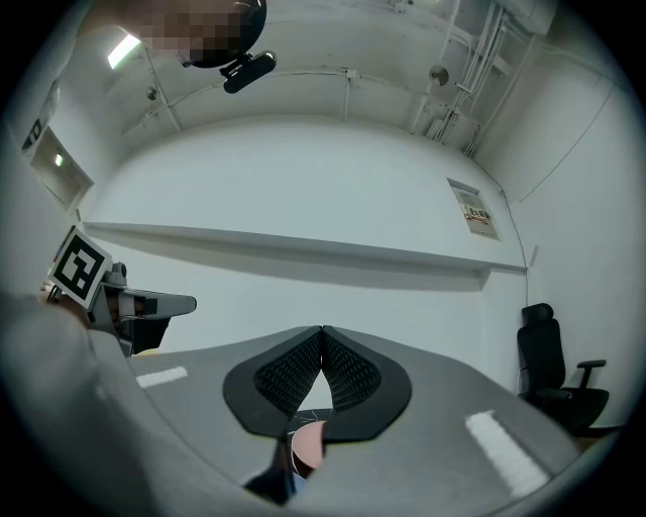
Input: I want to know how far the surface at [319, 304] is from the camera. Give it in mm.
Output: roughly 698 mm
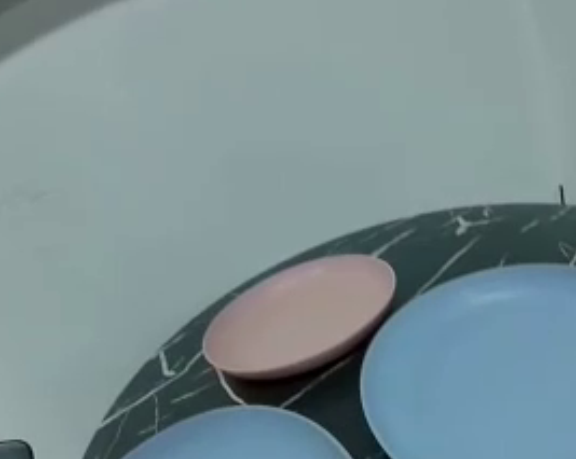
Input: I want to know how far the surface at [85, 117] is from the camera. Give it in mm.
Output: roughly 538 mm
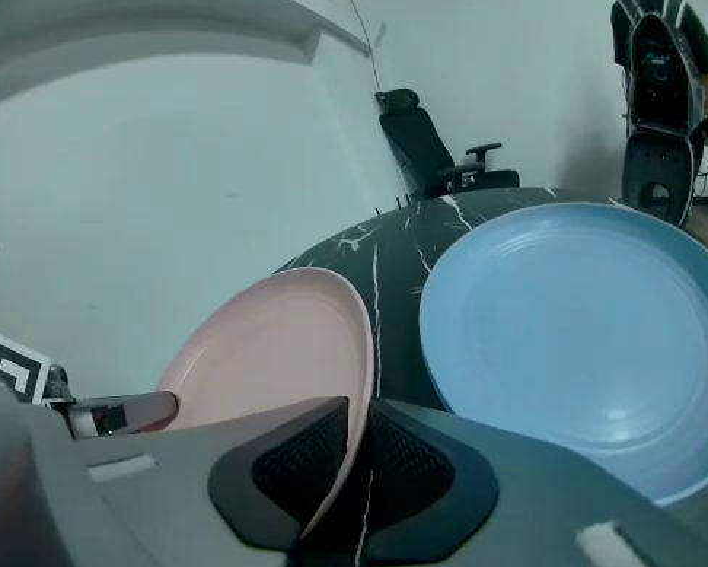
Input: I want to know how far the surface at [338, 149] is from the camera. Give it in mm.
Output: roughly 875 mm
